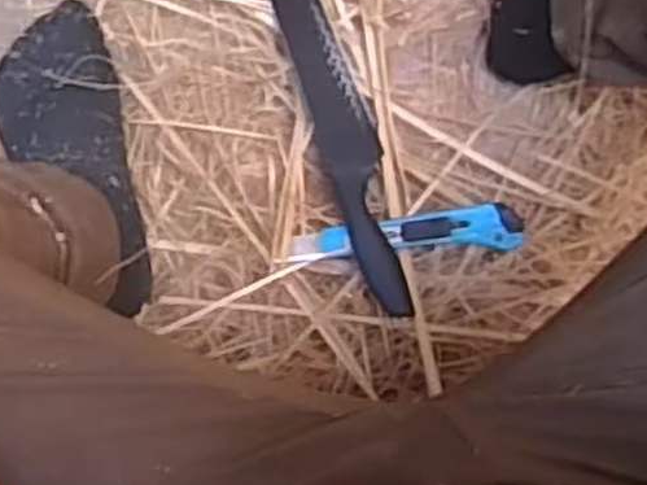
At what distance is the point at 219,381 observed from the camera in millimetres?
426

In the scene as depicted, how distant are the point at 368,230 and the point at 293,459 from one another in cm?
31.6

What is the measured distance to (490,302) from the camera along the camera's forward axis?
734 millimetres

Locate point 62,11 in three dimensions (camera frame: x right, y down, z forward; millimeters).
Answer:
(-199, -173, 751)

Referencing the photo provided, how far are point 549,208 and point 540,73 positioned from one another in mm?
95

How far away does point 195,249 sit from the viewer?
2.526ft

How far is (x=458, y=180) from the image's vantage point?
76.1 centimetres

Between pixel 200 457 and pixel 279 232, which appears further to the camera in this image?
pixel 279 232

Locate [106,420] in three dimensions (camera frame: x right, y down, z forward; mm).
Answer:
(-87, 72, 384)

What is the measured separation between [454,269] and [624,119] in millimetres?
167

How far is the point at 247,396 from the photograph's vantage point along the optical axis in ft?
1.412

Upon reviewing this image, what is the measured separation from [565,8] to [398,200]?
6.63 inches

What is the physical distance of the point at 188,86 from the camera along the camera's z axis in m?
0.760

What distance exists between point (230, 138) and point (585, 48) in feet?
0.841

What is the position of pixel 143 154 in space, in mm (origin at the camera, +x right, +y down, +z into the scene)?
(-141, -66, 763)

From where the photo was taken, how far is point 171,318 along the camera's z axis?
0.741 metres

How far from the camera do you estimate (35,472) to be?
1.196 feet

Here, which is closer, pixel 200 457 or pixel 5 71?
pixel 200 457

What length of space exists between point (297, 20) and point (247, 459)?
41.3 cm

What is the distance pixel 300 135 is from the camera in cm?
75.1
